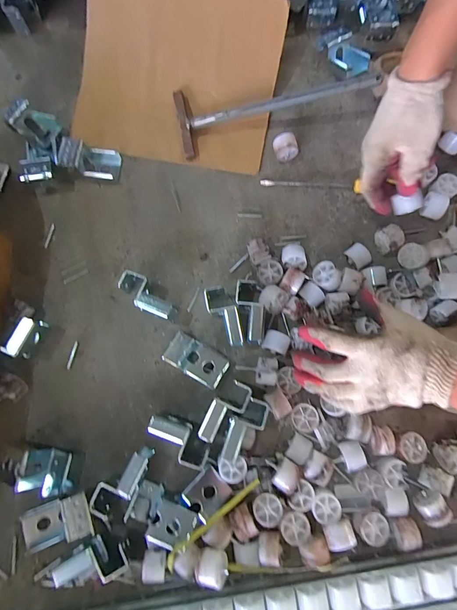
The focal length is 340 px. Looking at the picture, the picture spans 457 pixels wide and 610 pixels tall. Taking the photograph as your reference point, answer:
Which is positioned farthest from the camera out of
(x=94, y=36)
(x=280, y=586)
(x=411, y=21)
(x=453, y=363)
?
(x=411, y=21)

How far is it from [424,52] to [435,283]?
274 mm

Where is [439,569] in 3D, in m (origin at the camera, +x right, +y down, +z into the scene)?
(0.242, 0.303, 0.392)

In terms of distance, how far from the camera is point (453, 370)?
34.3 cm

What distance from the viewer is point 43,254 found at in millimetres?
511

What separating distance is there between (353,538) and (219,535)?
0.516 ft

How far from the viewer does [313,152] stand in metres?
0.537

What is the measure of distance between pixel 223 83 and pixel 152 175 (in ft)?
0.600

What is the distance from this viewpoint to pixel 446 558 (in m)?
0.401

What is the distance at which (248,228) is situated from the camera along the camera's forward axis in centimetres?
51.5

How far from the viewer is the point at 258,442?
0.457 meters

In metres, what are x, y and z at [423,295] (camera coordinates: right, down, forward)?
(0.272, -0.013, 0.476)

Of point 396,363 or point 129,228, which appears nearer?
point 396,363

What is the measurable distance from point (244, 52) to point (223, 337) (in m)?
0.435

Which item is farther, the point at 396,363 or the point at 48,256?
the point at 48,256

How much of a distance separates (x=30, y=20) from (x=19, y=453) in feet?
2.316

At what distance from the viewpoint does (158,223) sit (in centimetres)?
51.5

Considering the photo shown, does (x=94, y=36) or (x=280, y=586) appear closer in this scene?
(x=280, y=586)

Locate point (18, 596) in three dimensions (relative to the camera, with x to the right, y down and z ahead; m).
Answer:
(-0.253, 0.351, 0.411)

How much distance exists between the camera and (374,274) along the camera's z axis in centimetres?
48.2

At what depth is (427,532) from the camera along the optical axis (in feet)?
1.467

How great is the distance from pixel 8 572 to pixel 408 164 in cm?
69.0

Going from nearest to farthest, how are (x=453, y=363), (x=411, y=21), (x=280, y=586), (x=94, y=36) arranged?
(x=453, y=363), (x=280, y=586), (x=94, y=36), (x=411, y=21)
